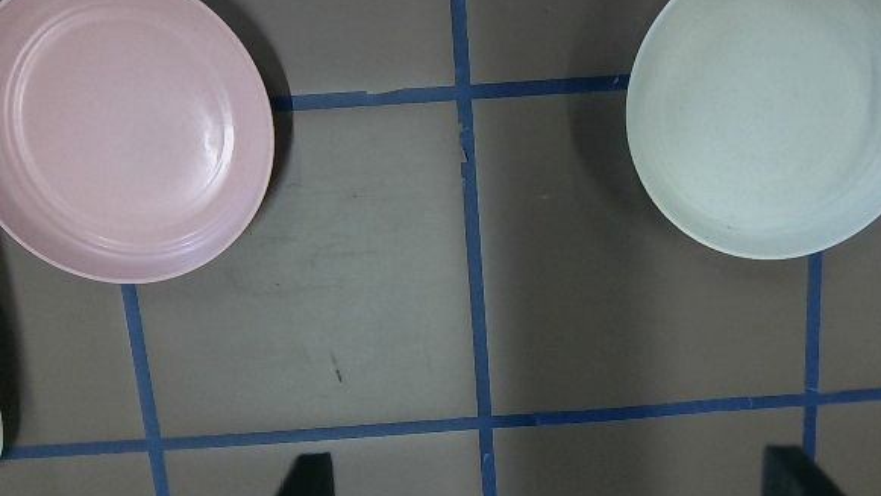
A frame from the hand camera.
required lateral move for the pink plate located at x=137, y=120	Left
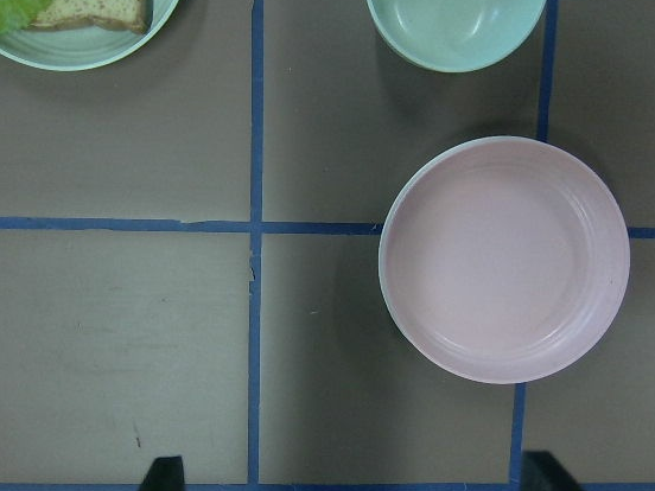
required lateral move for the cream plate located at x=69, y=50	Left
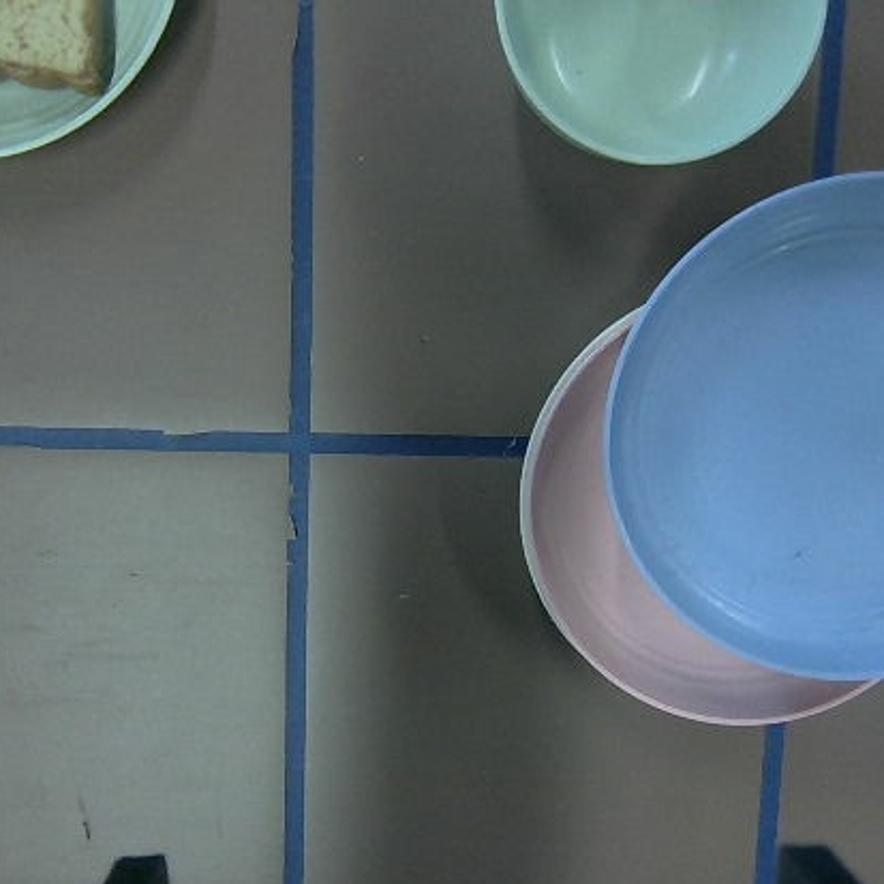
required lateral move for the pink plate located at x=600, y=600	Right
